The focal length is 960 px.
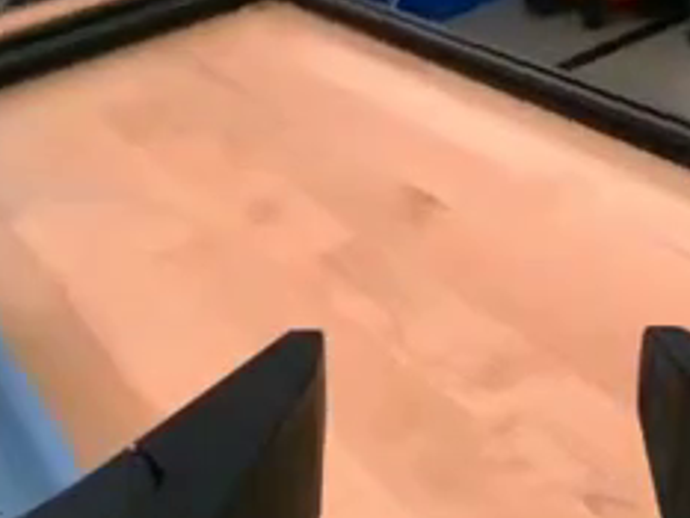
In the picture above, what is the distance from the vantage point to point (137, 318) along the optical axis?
18.35 inches

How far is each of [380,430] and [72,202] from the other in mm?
276

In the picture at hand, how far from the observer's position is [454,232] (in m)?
0.491

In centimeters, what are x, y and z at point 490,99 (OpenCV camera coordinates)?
(9.4, -10.4, 61.1)

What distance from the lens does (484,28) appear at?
2699mm

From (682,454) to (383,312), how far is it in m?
0.354

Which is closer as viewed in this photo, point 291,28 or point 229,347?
point 229,347

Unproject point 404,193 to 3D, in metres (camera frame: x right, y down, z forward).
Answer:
(0.033, -0.037, 0.528)

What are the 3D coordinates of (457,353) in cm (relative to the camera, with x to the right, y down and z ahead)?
(4.9, 4.0, 41.5)

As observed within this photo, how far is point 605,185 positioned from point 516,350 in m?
0.143

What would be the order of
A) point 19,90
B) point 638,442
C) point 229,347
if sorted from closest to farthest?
point 638,442 < point 229,347 < point 19,90

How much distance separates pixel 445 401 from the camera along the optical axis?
39.2cm

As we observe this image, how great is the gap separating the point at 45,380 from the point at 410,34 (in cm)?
38.7

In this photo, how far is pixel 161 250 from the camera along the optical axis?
1.688ft

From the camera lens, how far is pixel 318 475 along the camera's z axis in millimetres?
99

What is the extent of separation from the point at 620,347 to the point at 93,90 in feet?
1.524

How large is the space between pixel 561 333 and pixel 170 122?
33.6 cm

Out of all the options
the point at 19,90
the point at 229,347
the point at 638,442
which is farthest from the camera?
the point at 19,90

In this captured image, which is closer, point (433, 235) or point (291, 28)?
point (433, 235)

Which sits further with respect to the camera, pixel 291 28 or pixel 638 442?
pixel 291 28

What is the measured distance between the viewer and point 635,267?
1.466ft

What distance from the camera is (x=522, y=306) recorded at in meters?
0.434

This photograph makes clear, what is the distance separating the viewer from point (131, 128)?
649 mm
